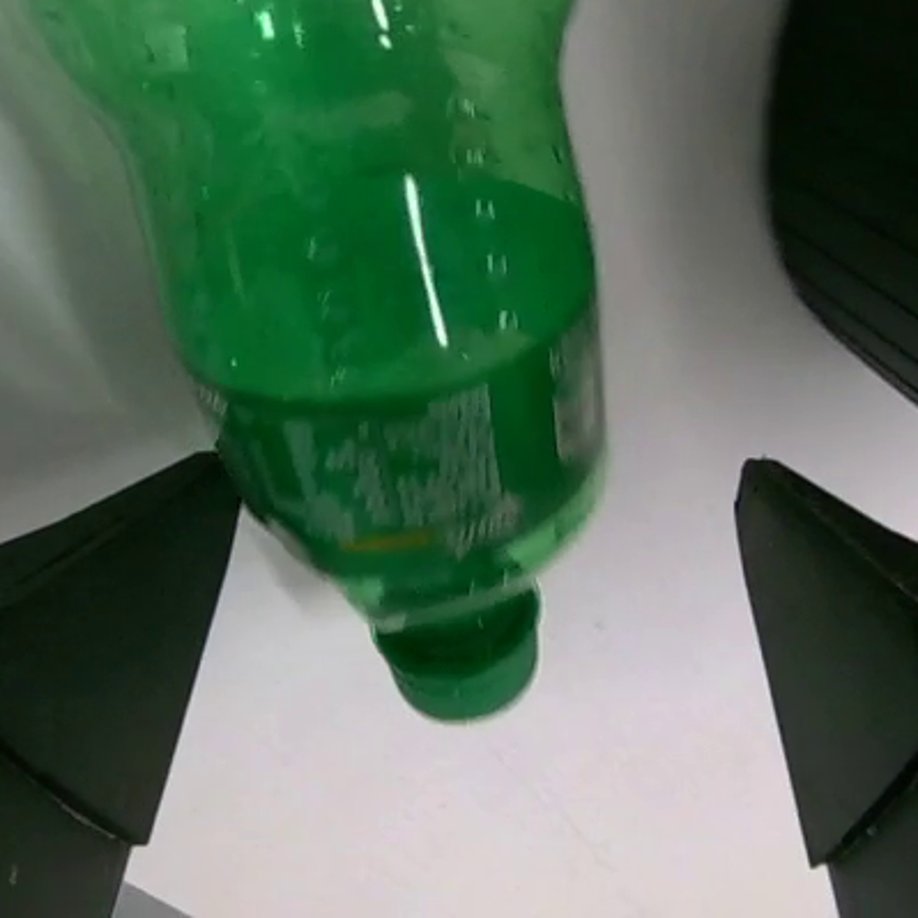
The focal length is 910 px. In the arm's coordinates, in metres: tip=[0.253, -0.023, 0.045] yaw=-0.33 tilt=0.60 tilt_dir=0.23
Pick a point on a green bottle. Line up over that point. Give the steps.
Green bottle: pixel (371, 205)
Going straight down, the gripper lands at: (394, 371)
Offset right in the image ≈ -0.018 m
Offset up in the image ≈ 0.057 m
Image right, in the arm's axes = (cos(yaw), sin(yaw)) = (cos(-0.33), sin(-0.33)) = (0.946, -0.324)
Image up, in the arm's axes = (-sin(yaw), cos(yaw)) = (0.324, 0.946)
Move = offset right × image right + offset up × image up = -0.018 × (0.946, -0.324) + 0.057 × (0.324, 0.946) = (0.001, 0.060) m
Target = tip + move = (0.253, -0.023) + (0.001, 0.060) = (0.254, 0.037) m
Length of the move = √(0.001² + 0.060²) = 0.060 m
Lined up to begin with (within 0.02 m)? 0.060 ≥ 0.02, so no
